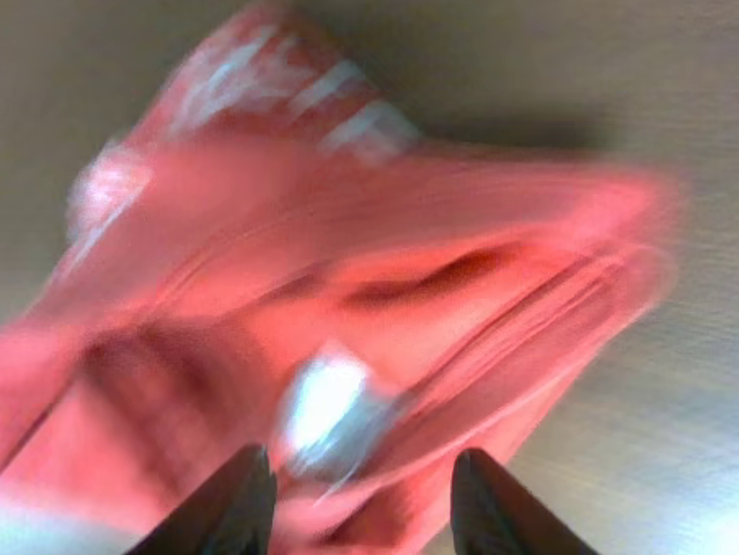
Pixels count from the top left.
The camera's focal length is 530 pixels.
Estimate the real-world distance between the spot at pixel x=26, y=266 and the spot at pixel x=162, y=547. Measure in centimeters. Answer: 31.2 centimeters
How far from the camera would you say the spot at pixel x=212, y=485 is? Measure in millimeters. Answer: 74 millimeters
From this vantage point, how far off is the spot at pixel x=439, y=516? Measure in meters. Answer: 0.190 meters
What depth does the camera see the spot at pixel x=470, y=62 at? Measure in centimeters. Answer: 19.3 centimeters
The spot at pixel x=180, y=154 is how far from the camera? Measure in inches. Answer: 7.3 inches
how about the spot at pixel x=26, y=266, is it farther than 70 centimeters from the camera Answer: No
